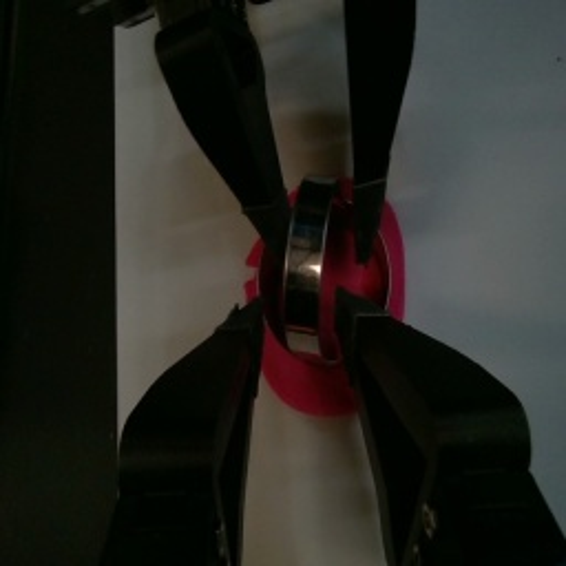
**Compare the depth of the surface at (x=472, y=343) and the surface at (x=54, y=204); which is closer to the camera?**
surface at (x=472, y=343)

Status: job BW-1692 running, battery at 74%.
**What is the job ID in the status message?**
BW-1692

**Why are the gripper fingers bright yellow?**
They aren't yellow; they're black.

**Depth reading at the point near (x=310, y=374) (mm)? Just the number.**
154

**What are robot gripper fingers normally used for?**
Grasping and holding objects.

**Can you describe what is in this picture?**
In dim light, black gripper fingers from above and below reach around a shiny metal ring over a pinkish-red round object on a pale surface.

**How far back from the lens is the surface at (x=489, y=452) (mm)? Just the number.**
70

